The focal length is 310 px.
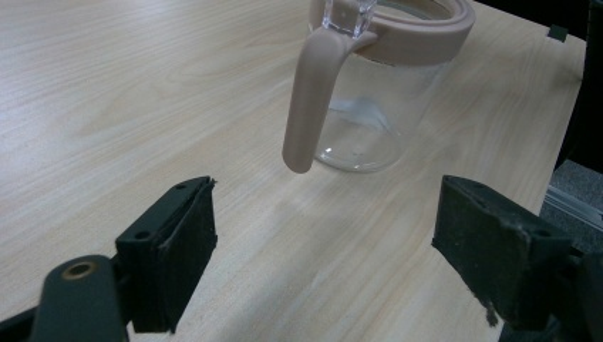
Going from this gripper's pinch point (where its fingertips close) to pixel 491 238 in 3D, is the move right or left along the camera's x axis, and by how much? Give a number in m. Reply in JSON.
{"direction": "right", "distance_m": 0.036}

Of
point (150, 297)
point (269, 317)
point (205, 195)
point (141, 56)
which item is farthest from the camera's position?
point (141, 56)

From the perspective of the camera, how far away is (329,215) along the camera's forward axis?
17.2 cm

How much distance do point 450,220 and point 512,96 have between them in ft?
0.859

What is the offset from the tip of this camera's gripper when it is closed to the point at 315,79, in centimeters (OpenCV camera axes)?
(-0.4, -4.4, 0.9)

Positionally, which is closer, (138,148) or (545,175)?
(138,148)

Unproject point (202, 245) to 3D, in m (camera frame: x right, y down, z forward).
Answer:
(-0.028, 0.021, 0.088)

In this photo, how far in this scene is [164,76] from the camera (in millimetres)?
237

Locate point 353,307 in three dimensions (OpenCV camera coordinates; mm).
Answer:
(24, 62, 140)

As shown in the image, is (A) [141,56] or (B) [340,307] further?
(A) [141,56]

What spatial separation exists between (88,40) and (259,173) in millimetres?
200

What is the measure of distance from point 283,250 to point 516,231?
107 mm

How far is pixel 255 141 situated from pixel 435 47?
11.8cm

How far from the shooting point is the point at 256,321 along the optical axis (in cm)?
13.1

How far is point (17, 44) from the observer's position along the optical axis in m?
0.238

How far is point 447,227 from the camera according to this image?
0.301ft

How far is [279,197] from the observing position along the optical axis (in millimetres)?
176

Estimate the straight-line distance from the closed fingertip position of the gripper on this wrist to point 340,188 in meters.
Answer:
0.073

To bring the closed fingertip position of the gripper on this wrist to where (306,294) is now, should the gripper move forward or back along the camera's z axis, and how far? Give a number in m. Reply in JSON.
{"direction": "forward", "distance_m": 0.028}

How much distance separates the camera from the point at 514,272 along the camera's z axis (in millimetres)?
67

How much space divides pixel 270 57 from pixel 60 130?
6.61 inches

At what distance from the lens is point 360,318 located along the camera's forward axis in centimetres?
13.7

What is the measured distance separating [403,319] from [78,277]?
129 mm

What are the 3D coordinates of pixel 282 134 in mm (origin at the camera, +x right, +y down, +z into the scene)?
(-13, -25, 211)

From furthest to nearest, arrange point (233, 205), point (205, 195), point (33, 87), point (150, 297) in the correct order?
point (33, 87) > point (233, 205) > point (205, 195) > point (150, 297)

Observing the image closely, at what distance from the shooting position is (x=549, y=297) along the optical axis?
2.58 inches

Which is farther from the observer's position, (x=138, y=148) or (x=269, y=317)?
(x=138, y=148)
